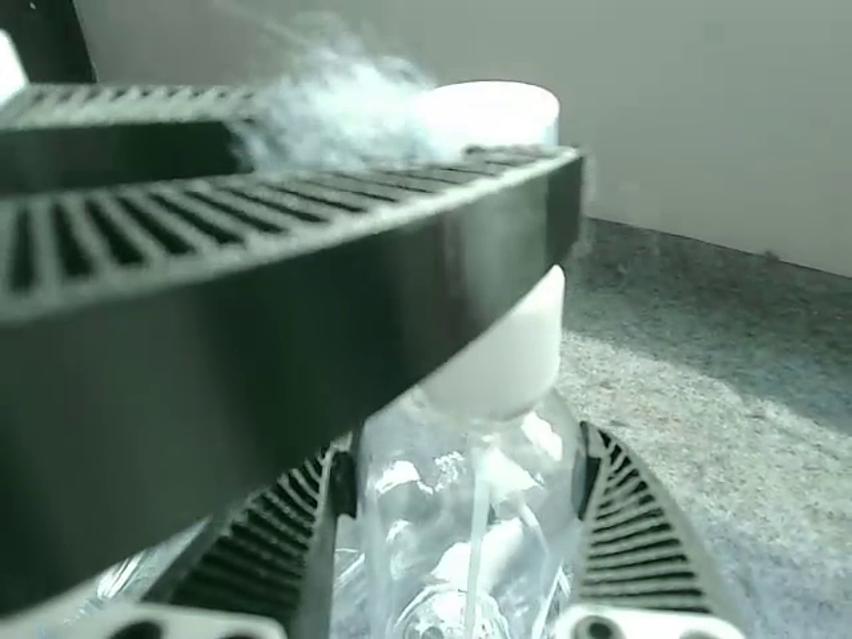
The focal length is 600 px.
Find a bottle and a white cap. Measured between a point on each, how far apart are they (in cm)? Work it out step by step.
Bottle: pixel (471, 459), depth ≈ 10.8 cm
White cap: pixel (501, 376), depth ≈ 9.9 cm
Gap in the image plane ≈ 1.6 cm
Depth gap = 10.8 − 9.9 = 0.9 cm
Total distance = √(gap in the image plane² + depth gap²) = √(1.6² + 0.9²) = 1.8 cm
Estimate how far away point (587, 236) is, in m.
0.447
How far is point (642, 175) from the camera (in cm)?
44.1
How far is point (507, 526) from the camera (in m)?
0.110
